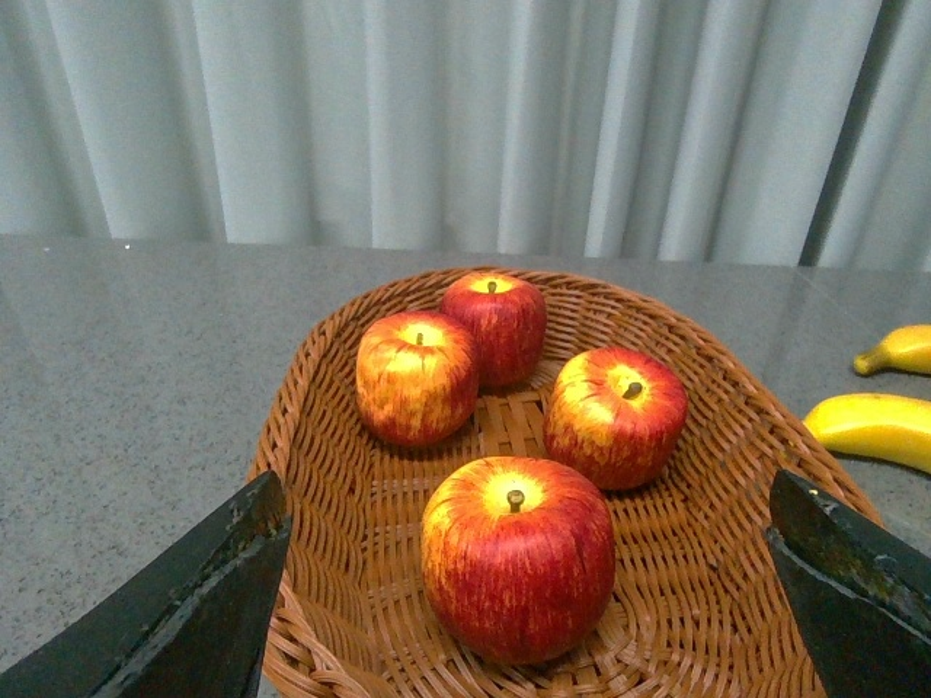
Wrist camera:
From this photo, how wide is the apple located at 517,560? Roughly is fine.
3 in
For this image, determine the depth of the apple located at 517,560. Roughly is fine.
7 in
